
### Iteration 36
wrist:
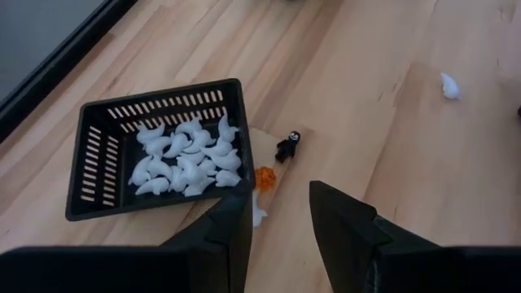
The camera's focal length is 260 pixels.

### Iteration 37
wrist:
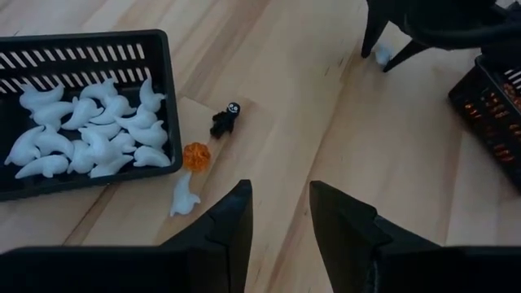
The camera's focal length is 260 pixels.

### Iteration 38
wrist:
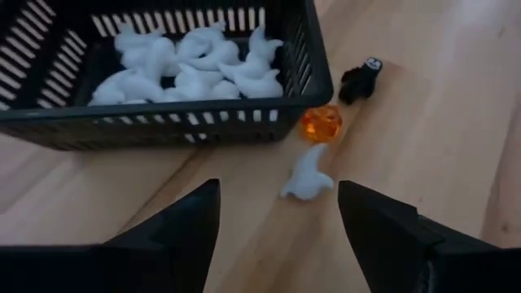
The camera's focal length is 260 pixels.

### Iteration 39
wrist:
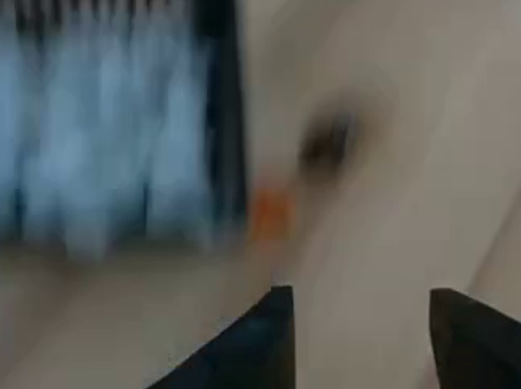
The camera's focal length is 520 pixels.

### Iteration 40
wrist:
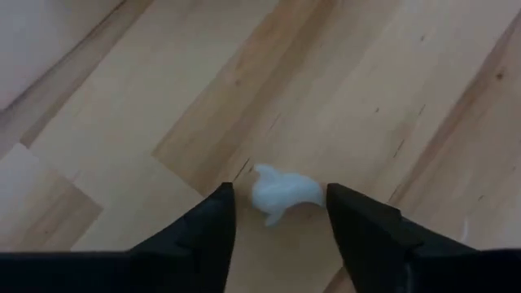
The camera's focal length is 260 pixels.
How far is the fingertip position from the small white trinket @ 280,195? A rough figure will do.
5 mm
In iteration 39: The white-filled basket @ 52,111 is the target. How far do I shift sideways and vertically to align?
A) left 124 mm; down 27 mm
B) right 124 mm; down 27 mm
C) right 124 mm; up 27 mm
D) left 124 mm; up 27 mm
D
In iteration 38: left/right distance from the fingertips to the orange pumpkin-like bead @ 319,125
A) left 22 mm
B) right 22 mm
B
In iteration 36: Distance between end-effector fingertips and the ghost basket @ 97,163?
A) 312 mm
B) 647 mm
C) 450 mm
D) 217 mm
D
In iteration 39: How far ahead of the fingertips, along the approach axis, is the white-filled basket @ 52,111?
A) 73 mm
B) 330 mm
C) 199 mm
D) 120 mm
D
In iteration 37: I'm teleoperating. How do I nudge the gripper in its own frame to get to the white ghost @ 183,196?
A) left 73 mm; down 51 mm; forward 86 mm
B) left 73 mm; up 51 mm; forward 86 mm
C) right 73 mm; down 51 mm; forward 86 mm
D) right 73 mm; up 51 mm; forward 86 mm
A
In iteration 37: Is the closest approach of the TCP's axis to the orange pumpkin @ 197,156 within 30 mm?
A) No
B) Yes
A
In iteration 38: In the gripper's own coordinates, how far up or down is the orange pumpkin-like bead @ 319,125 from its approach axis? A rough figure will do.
Up 17 mm
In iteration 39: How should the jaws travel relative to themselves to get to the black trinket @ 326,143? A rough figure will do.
Left 11 mm; up 9 mm; forward 143 mm
